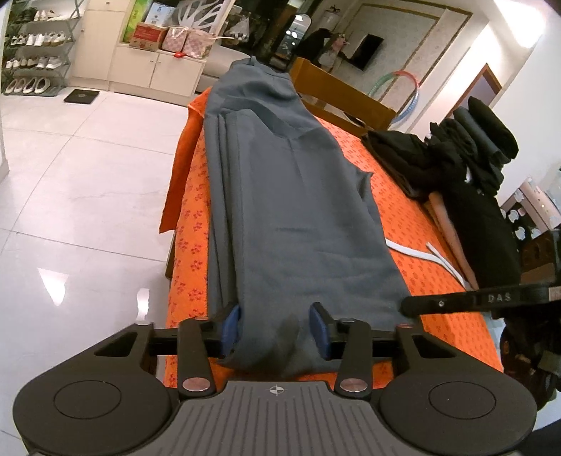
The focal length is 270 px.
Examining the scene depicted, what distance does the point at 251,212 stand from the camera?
21.6cm

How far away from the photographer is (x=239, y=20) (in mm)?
2748

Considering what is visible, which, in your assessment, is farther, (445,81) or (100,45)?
(445,81)

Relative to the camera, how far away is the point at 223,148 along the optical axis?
278mm

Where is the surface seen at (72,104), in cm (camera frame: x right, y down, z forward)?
(-160.5, -99.3, 145.0)

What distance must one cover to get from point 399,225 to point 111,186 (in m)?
1.309

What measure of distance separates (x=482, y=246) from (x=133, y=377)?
59.7 cm

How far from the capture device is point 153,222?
1.152 metres

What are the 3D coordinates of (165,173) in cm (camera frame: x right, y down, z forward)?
(-65.6, -31.9, 141.4)

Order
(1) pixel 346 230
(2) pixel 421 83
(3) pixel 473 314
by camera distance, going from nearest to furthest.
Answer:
(1) pixel 346 230 < (3) pixel 473 314 < (2) pixel 421 83

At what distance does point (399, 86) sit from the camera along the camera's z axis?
280.1 centimetres

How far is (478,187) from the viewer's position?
602 mm

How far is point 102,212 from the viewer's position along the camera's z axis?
1044 millimetres

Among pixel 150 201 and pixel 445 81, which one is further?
pixel 445 81

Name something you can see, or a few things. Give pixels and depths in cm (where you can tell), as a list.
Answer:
- glossy white floor tiles (76, 194): 102.5 cm
- grey trousers (291, 194)
- wooden chair (337, 98): 79.6 cm
- striped hoop (413, 99)
- orange flower-patterned tablecloth (416, 223): 51.8 cm

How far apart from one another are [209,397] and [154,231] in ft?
3.953

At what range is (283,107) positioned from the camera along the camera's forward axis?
493 millimetres

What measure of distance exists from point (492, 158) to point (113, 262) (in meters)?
1.357
